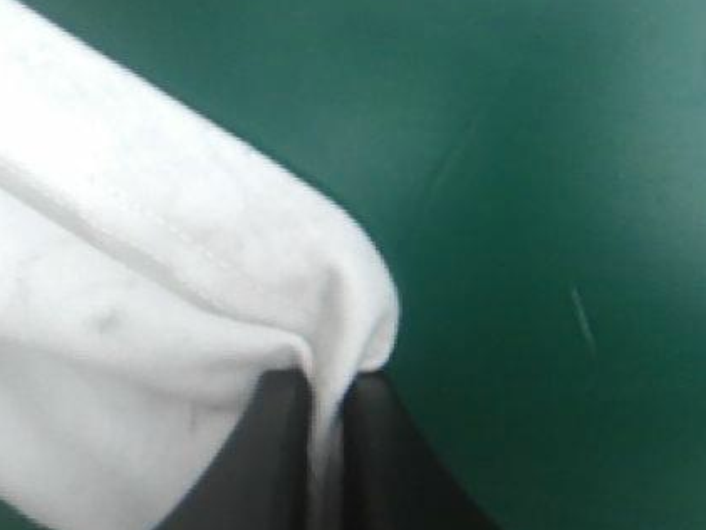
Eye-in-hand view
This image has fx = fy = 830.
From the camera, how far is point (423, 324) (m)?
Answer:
0.116
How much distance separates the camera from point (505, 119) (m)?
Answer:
0.106
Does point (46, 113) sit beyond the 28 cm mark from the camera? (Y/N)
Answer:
N.
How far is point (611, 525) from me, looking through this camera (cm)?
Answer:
12.0
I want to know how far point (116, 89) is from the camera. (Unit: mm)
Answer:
113
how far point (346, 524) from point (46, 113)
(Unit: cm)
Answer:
6.8
